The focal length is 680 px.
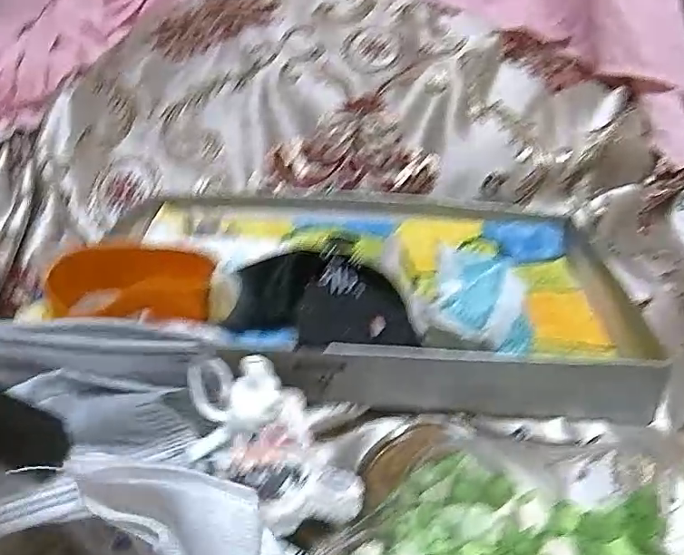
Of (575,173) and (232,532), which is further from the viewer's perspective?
(575,173)

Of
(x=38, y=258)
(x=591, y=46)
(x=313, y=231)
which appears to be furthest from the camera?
(x=591, y=46)

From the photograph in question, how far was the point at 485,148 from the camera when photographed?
0.600m

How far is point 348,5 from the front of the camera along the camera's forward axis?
2.385 feet

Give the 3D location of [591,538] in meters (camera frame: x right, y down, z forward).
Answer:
(0.086, 0.080, 0.200)

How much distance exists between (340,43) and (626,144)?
304mm

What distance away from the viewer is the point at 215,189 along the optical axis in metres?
0.581

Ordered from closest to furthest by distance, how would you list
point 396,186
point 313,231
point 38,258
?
point 38,258 → point 313,231 → point 396,186

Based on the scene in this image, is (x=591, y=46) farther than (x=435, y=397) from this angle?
Yes

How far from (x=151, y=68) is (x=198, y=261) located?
1.335ft

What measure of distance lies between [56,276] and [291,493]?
0.619ft

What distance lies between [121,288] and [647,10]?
25.72 inches

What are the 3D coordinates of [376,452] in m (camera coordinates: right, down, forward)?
(0.014, 0.068, 0.260)

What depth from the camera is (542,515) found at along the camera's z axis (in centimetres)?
21.3

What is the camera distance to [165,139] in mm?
602

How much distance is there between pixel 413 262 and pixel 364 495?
0.934 ft

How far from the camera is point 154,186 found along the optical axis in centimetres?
57.3

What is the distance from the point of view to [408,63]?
646 mm

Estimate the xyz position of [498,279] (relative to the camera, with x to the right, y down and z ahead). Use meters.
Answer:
(0.086, -0.001, 0.364)

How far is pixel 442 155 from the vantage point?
0.603 meters

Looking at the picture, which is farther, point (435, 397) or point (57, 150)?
point (57, 150)

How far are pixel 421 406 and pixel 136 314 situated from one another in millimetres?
155

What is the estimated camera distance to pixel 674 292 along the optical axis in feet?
1.525
